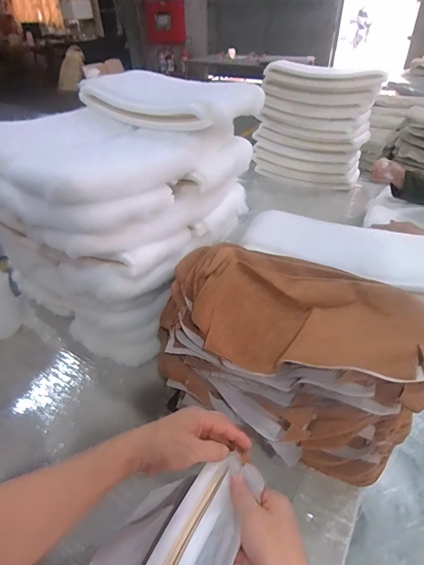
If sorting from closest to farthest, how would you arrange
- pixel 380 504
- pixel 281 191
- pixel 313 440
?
1. pixel 313 440
2. pixel 380 504
3. pixel 281 191

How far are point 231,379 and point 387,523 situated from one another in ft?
1.841

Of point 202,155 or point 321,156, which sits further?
point 321,156

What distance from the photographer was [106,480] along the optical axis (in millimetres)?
400

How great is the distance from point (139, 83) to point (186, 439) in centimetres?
84.6

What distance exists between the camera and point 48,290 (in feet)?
2.916

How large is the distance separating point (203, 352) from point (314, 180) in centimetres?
122.8

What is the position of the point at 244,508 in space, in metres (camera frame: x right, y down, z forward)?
(0.037, 0.255, 0.403)

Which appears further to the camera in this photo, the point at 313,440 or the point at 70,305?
the point at 70,305

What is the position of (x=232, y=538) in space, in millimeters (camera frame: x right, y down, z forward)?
(24, 298, 415)

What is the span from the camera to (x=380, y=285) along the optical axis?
28.09 inches

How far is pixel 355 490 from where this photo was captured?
0.665 meters

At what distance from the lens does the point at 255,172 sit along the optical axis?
5.646 ft

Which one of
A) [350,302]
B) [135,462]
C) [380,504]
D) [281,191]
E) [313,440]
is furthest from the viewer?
[281,191]

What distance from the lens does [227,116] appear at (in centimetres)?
72.5

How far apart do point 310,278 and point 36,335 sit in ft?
2.374

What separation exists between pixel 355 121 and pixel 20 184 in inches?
49.93

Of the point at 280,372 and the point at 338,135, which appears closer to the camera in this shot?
the point at 280,372

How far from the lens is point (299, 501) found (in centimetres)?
62.2

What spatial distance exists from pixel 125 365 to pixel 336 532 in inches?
20.94

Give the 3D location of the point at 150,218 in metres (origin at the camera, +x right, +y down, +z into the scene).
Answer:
(-0.116, -0.122, 0.677)

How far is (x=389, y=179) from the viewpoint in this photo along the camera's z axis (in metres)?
1.203

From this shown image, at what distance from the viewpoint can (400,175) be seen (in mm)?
1278
